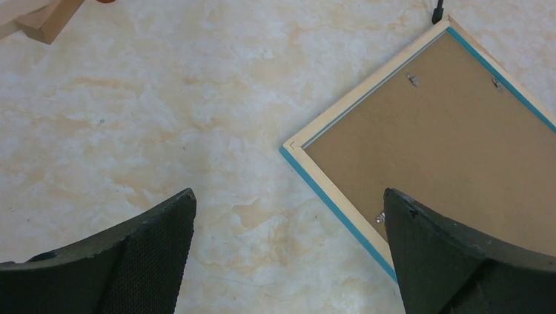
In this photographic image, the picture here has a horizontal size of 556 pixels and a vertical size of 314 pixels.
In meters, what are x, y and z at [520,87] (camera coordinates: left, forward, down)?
(-0.353, 0.447, -0.102)

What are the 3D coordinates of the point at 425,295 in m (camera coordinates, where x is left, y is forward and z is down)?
(-0.048, 0.102, 0.045)

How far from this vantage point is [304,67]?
16.02 inches

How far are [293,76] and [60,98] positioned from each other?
0.844 feet

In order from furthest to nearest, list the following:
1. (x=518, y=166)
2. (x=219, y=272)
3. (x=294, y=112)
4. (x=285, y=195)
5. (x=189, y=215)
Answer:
(x=518, y=166)
(x=294, y=112)
(x=285, y=195)
(x=219, y=272)
(x=189, y=215)

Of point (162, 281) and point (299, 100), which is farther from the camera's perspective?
point (299, 100)

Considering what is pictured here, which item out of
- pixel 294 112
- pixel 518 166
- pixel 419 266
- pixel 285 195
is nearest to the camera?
pixel 419 266

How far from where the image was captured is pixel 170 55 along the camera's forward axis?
14.97 inches

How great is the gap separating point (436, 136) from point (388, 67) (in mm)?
110

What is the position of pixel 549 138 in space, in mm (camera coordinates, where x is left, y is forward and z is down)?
(-388, 438, -26)

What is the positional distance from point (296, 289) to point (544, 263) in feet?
0.913

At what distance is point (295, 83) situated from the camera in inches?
15.61

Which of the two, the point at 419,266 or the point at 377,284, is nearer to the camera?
the point at 419,266

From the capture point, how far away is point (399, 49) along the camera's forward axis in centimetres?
44.5

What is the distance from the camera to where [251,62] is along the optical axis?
1.298 ft

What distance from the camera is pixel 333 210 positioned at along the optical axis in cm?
34.5

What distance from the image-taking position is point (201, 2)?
413 mm

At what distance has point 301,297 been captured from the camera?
31.6 cm

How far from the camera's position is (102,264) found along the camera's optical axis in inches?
2.97

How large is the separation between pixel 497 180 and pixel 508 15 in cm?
30.6

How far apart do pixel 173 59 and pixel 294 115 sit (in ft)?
0.513

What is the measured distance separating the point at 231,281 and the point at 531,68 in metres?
0.539

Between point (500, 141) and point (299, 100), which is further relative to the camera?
point (500, 141)
